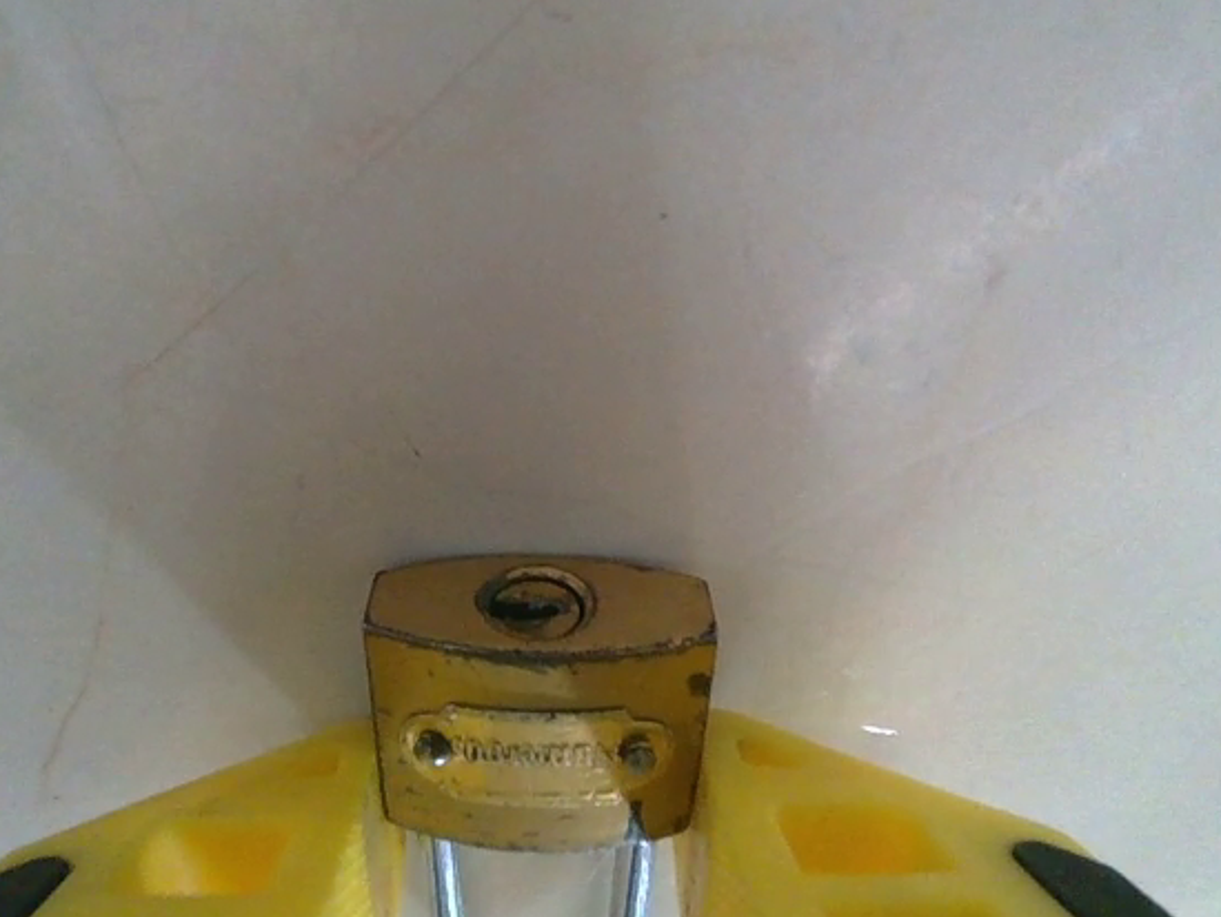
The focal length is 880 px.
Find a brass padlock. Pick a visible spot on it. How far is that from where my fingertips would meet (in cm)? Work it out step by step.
Where the fingertips would meet: at (537, 761), depth: about 9.4 cm
Brass padlock: at (538, 687), depth: about 7.1 cm
Ahead = object depth - fingertip depth = 7.1 - 9.4 = -2.3 cm
Right of the fingertips: about 0.0 cm
Down from the fingertips: about -1.4 cm
Straight-line distance = sqrt(ahead^2 + right^2 + down^2) = sqrt((-2.3)^2 + 0.0^2 + (-1.4)^2) = 2.7 cm
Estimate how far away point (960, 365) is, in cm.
7.1
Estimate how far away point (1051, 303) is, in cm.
6.9
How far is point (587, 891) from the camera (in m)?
0.102
